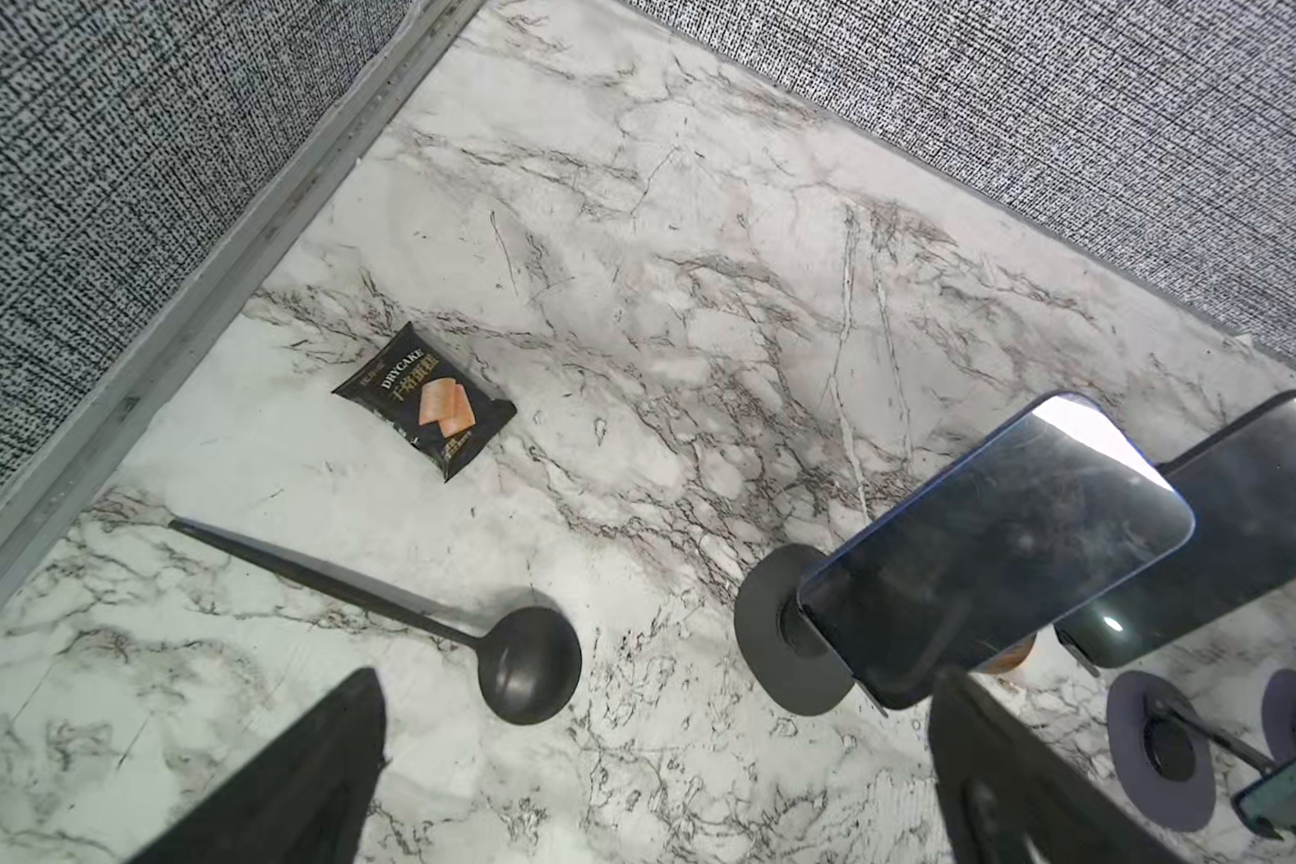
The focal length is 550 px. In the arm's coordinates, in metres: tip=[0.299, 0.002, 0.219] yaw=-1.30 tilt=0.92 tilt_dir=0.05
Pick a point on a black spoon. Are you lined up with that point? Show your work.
Black spoon: pixel (528, 651)
Spot straight below the gripper: (538, 662)
Offset right in the picture ≈ -0.005 m
Offset up in the picture ≈ 0.004 m
Picture right, in the arm's axes = (cos(yaw), sin(yaw)) = (cos(-1.30), sin(-1.30)) = (0.267, -0.964)
Picture up, in the arm's axes = (-sin(yaw), cos(yaw)) = (0.964, 0.267)
Move = offset right × picture right + offset up × picture up = -0.005 × (0.267, -0.964) + 0.004 × (0.964, 0.267) = (0.003, 0.006) m
Goal = tip + move = (0.299, 0.002) + (0.003, 0.006) = (0.302, 0.008) m
Distance to move = √(0.003² + 0.006²) = 0.007 m
Lined up (within 0.02 m)? 0.007 < 0.02, so yes
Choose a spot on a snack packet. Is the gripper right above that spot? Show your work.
Snack packet: pixel (408, 384)
Spot straight below the gripper: (538, 662)
Offset right in the picture ≈ -0.077 m
Offset up in the picture ≈ 0.123 m
Picture right, in the arm's axes = (cos(yaw), sin(yaw)) = (cos(-1.30), sin(-1.30)) = (0.267, -0.964)
Picture up, in the arm's axes = (-sin(yaw), cos(yaw)) = (0.964, 0.267)
Move = offset right × picture right + offset up × picture up = -0.077 × (0.267, -0.964) + 0.123 × (0.964, 0.267) = (0.098, 0.107) m
Goal = tip + move = (0.299, 0.002) + (0.098, 0.107) = (0.397, 0.109) m
Distance to move = √(0.098² + 0.107²) = 0.145 m
Lined up (within 0.02 m)? 0.145 ≥ 0.02, so no
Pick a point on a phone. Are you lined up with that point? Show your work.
Phone: pixel (1049, 514)
Spot straight below the gripper: (538, 662)
Offset right in the picture ≈ 0.182 m
Offset up in the picture ≈ 0.050 m
Picture right, in the arm's axes = (cos(yaw), sin(yaw)) = (cos(-1.30), sin(-1.30)) = (0.267, -0.964)
Picture up, in the arm's axes = (-sin(yaw), cos(yaw)) = (0.964, 0.267)
Move = offset right × picture right + offset up × picture up = 0.182 × (0.267, -0.964) + 0.050 × (0.964, 0.267) = (0.097, -0.162) m
Goal = tip + move = (0.299, 0.002) + (0.097, -0.162) = (0.396, -0.160) m
Distance to move = √(0.097² + (-0.162)²) = 0.189 m
Lined up (within 0.02 m)? 0.189 ≥ 0.02, so no
